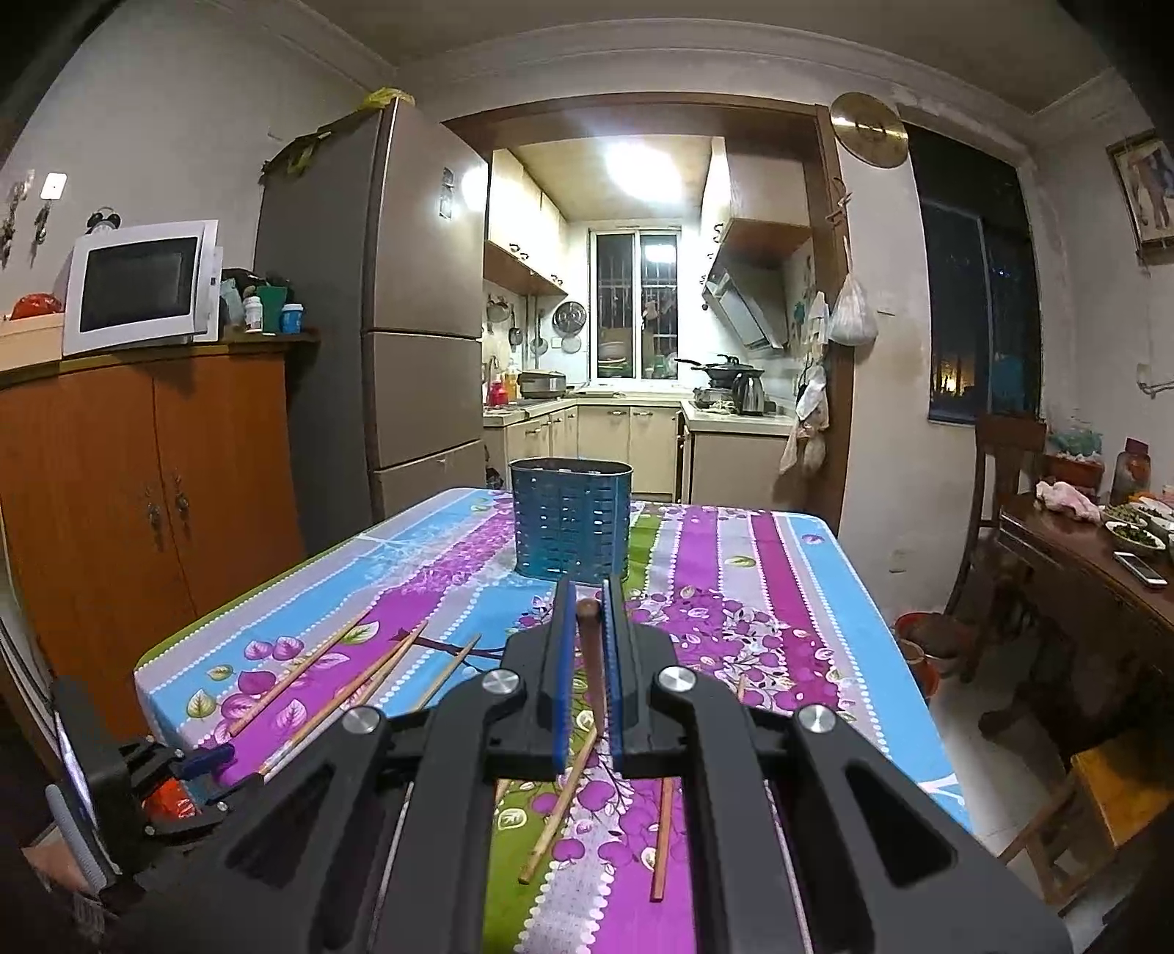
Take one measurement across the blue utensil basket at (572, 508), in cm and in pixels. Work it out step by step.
Physical span ≈ 14.3 cm
Edge pixels: (515, 518), (628, 522)
Span in pixels = √((628 − 515)² + (522 − 518)²) = 113 px
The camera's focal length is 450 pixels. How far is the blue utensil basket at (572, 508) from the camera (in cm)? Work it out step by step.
Distance from the camera = focal length × physical span ÷ span in pixels = 450 × 14.3 ÷ 113 = 56.9 cm
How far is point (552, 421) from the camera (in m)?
2.760
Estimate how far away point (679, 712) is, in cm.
7.3
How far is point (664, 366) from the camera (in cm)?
378.3
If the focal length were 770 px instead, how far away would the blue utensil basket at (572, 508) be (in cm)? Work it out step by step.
Distance from the camera = focal length × physical span ÷ span in pixels = 770 × 14.3 ÷ 113 = 97.4 cm
